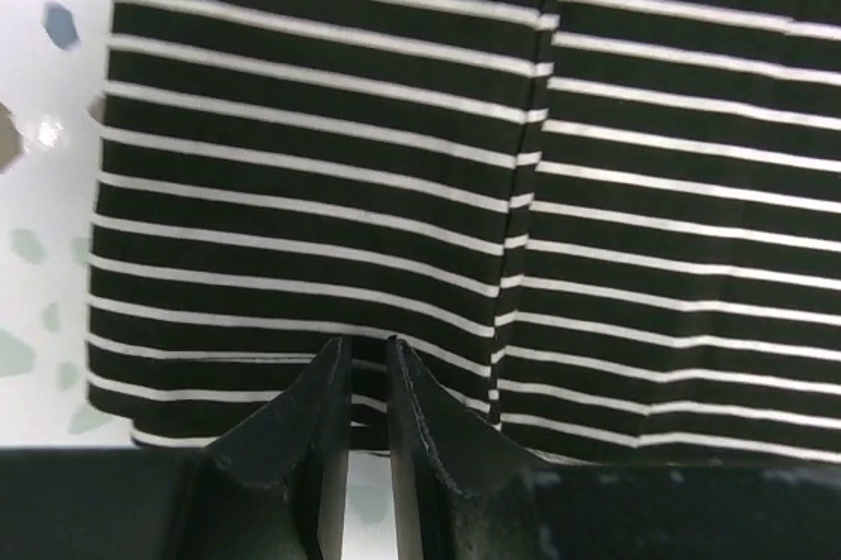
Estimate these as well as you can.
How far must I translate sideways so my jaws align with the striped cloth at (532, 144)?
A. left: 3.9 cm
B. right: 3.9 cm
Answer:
B.
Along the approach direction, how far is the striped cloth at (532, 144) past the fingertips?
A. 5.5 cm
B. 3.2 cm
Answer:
B.
